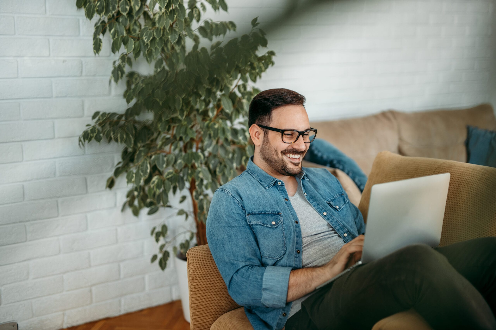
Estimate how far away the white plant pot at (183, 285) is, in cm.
175.4
